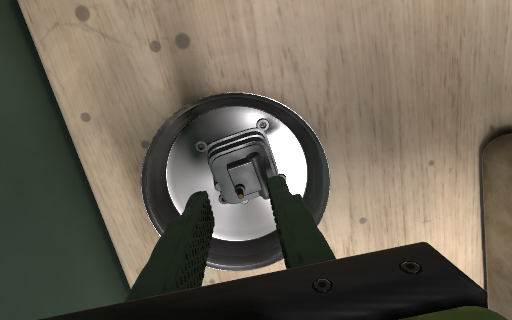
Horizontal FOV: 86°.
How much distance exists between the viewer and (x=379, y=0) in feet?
0.753

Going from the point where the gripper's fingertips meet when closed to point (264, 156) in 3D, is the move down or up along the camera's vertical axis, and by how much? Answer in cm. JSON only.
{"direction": "up", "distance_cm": 3.0}

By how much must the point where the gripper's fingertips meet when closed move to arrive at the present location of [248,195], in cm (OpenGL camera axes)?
(0.4, -0.2, -3.8)

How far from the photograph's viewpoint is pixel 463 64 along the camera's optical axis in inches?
9.68

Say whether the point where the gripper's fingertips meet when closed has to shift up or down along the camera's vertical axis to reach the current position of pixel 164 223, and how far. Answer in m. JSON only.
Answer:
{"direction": "down", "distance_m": 0.026}

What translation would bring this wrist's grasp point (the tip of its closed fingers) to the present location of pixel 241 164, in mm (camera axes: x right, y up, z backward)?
(0, 24, -17)

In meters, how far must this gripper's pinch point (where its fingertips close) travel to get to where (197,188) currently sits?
0.078

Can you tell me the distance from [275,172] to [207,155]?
56mm

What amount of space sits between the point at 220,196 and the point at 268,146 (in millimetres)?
64

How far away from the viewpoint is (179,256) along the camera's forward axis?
0.358 feet

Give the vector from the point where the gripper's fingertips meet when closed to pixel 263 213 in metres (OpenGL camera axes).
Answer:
(0.017, -0.023, -0.075)

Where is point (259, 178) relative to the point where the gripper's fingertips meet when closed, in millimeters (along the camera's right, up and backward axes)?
(13, 13, -23)

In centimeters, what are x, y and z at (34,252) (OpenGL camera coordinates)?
(-15.1, -6.3, -18.8)

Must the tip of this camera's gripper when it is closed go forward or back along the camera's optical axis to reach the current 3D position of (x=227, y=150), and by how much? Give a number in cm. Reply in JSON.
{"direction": "forward", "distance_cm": 2.5}

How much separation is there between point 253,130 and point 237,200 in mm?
58

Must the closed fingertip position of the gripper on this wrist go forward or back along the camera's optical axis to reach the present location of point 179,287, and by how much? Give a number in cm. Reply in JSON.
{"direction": "back", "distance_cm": 8.6}

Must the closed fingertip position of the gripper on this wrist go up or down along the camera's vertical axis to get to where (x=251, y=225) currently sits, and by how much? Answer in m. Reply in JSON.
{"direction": "down", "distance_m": 0.035}

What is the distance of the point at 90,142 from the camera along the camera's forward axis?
24.6 centimetres

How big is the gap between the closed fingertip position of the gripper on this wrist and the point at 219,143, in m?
0.059

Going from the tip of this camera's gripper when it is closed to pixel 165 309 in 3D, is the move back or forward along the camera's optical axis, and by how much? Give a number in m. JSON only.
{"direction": "back", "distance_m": 0.117}
